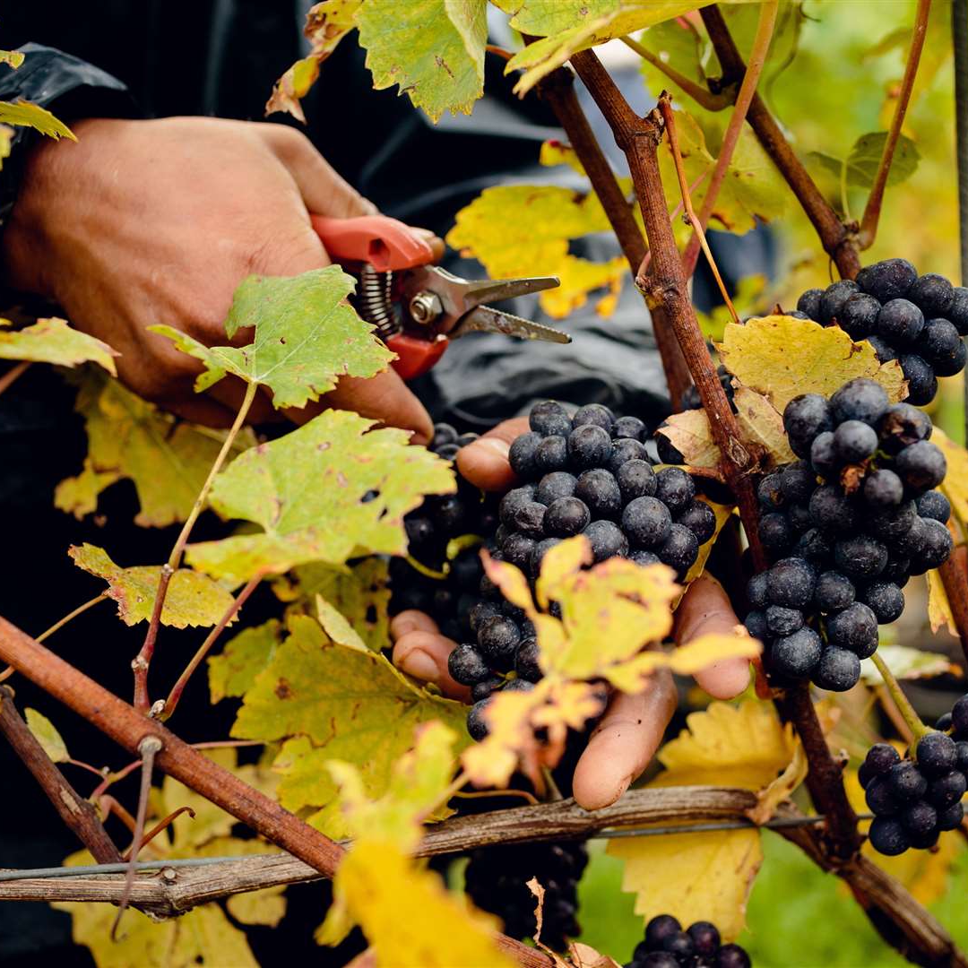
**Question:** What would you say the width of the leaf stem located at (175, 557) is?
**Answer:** 0.003 m

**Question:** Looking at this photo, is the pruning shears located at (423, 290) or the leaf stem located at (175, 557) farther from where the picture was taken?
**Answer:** The pruning shears

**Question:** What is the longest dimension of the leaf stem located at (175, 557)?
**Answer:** 0.085 m

